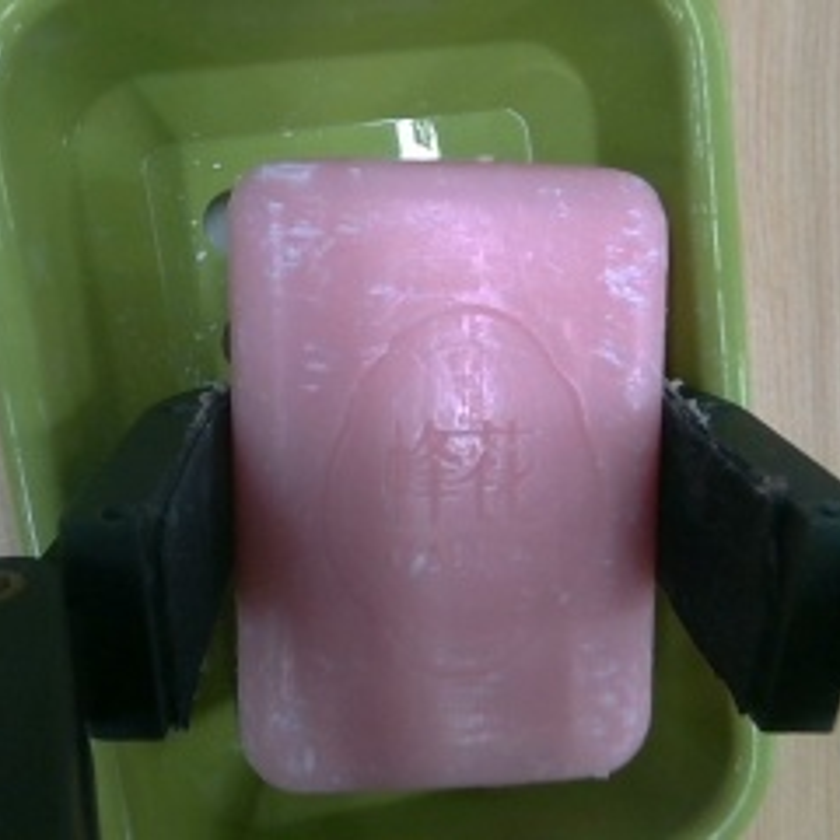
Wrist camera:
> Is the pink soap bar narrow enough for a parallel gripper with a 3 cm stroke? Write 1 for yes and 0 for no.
0
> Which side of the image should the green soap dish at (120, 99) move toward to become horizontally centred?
Right.
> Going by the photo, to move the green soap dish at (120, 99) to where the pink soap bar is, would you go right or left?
Right.
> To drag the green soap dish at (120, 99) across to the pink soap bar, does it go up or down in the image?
Down.
